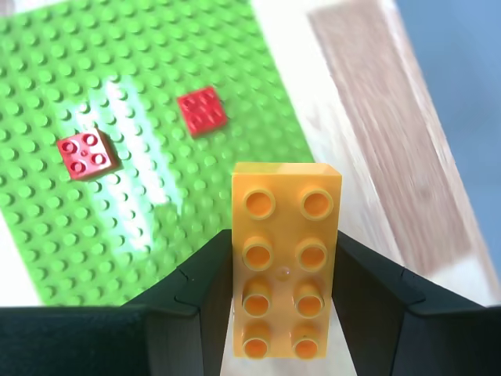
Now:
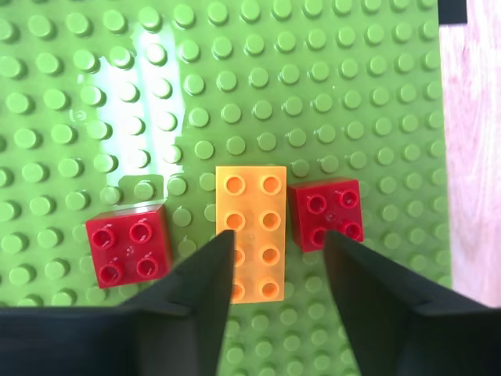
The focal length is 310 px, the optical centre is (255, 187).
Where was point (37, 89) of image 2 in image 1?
[14, 81]
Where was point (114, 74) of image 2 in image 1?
[57, 63]
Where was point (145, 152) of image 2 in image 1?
[85, 103]
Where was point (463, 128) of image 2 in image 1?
[281, 48]
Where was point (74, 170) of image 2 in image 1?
[46, 121]
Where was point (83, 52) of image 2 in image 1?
[36, 54]
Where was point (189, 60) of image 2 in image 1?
[99, 46]
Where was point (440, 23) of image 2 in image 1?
out of view
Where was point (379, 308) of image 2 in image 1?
on the gripper
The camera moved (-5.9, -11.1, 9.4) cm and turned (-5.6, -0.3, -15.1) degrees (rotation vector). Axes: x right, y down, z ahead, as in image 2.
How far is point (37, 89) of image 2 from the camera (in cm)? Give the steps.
Match in image 1: (14, 81)
Lens distortion: small
With the camera's turn undone = (14, 81) rotated by (5.6, 0.3, 15.1) degrees = (46, -16)
Shift in y = -16 − 89 = -105 px
Pixels from centre = -16 − 187 = -203 px
Depth = (focal length × move down − pixels from centre × move ahead) / shift = (310 × (-11.1) − (-203) × 9.4) / (-105) = (-3441 − (-1908.2)) / (-105) = -1532.8 / (-105) = 14.6 cm
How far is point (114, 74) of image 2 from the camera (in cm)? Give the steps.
Match in image 1: (57, 63)
Lens distortion: small
With the camera's turn undone = (57, 63) rotated by (5.6, 0.3, 15.1) degrees = (94, -24)
Shift in y = -24 − 74 = -98 px
Pixels from centre = -24 − 187 = -211 px
Depth = (focal length × move down − pixels from centre × move ahead) / shift = (310 × (-11.1) − (-211) × 9.4) / (-98) = (-3441 − (-1983.4)) / (-98) = -1457.6 / (-98) = 14.9 cm
